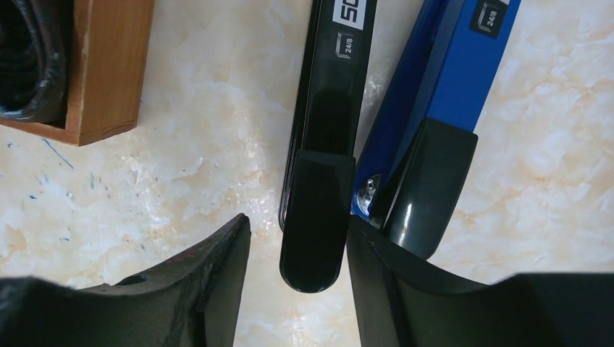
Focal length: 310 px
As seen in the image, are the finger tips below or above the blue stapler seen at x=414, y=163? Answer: below
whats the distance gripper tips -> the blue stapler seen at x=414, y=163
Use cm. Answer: 5.8
